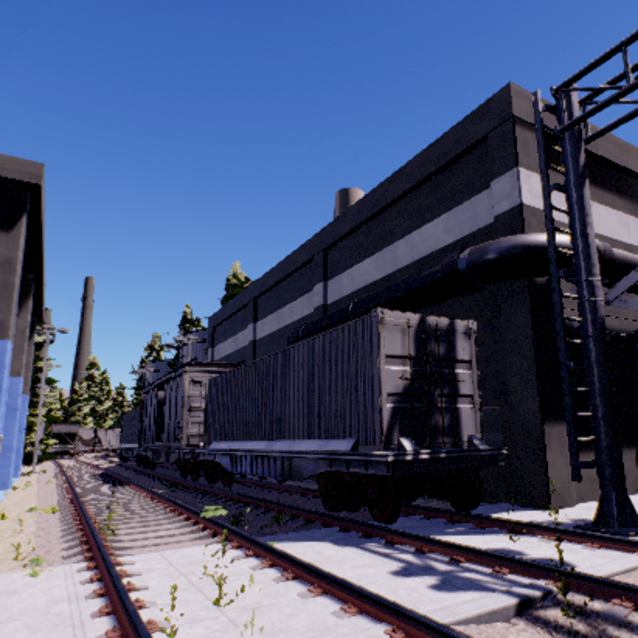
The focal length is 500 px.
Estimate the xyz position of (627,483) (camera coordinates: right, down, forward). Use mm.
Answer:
(8317, 4419, 12296)

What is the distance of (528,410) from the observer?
37.2 ft

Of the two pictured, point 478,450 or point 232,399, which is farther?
point 232,399

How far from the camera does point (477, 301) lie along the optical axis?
13.6 m

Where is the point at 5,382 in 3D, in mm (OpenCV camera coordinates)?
(-9179, 1927, 15992)

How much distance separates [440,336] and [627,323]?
7.72 metres

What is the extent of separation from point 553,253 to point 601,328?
5.86 ft

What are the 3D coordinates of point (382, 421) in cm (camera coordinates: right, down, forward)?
(120, 186, 884)

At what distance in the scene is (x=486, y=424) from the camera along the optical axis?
12.9 meters

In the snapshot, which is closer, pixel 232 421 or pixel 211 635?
pixel 211 635

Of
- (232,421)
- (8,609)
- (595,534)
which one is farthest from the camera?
(232,421)

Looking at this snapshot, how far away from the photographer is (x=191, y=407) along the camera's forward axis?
70.3 feet

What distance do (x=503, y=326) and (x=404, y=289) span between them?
3.13 m

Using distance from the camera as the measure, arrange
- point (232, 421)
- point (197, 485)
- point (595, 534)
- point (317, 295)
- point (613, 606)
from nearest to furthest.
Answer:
point (613, 606)
point (595, 534)
point (232, 421)
point (197, 485)
point (317, 295)

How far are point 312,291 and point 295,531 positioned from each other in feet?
47.5

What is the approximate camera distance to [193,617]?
17.2 feet

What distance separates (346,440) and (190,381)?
13272mm

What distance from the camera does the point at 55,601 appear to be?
6100 mm

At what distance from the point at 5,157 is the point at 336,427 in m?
13.9

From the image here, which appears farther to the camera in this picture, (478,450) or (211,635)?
(478,450)

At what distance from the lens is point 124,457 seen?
40854 mm

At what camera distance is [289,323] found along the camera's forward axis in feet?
83.9

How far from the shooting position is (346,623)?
474cm
